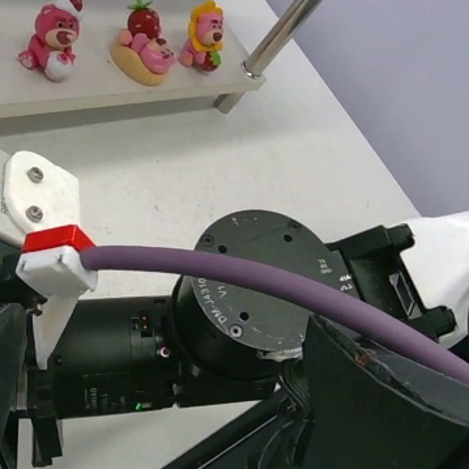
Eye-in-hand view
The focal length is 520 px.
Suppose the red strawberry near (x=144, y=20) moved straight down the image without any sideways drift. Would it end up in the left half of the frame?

yes

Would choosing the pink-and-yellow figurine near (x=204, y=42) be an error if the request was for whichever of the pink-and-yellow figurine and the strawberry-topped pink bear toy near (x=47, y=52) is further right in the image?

no

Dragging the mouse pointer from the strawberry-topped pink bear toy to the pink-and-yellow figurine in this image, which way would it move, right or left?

right

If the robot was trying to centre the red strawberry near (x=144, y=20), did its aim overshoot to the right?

yes

